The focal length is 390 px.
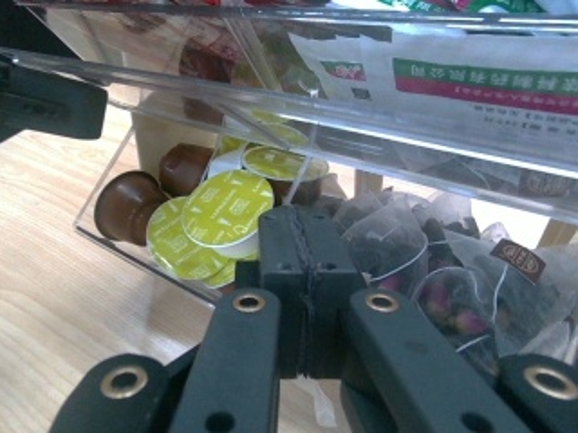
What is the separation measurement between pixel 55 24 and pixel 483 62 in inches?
7.89

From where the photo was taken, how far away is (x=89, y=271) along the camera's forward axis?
31.6cm

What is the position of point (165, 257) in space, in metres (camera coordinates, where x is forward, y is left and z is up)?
(0.223, 0.072, -0.024)

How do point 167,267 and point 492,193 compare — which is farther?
point 167,267

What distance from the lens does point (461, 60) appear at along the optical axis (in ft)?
0.346

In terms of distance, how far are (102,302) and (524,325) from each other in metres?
0.271

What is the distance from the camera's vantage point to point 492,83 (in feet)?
0.352

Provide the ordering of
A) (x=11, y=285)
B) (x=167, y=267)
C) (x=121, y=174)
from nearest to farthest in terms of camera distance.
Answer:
(x=167, y=267), (x=121, y=174), (x=11, y=285)

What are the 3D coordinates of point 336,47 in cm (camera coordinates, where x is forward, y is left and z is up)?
(12.3, -1.5, 5.2)

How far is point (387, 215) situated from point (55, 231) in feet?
1.020

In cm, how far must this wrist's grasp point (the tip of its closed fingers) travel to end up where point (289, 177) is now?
11.2

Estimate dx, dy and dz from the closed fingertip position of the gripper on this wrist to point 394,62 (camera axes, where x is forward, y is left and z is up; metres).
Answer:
(0.004, -0.031, 0.051)

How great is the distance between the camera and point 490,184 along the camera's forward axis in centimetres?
14.8

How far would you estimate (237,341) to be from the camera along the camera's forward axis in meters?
0.061

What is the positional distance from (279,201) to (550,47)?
0.461 ft

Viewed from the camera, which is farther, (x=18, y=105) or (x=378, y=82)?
(x=18, y=105)

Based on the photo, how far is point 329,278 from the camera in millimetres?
81

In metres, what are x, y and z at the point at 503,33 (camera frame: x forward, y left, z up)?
(0.095, -0.050, 0.043)

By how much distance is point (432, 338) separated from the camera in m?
0.063

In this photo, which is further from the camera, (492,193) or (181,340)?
(181,340)

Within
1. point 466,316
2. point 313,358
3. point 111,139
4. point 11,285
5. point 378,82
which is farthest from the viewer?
point 111,139

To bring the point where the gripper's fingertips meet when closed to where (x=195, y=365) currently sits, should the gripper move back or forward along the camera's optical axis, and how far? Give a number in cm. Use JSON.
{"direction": "back", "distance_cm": 5.7}

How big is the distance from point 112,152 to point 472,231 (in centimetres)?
40.4

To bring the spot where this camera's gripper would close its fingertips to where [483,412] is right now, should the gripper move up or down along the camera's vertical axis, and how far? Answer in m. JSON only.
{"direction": "down", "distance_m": 0.017}

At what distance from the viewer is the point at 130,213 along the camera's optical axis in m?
0.242

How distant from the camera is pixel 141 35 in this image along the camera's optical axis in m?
0.172

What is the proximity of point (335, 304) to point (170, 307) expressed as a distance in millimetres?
229
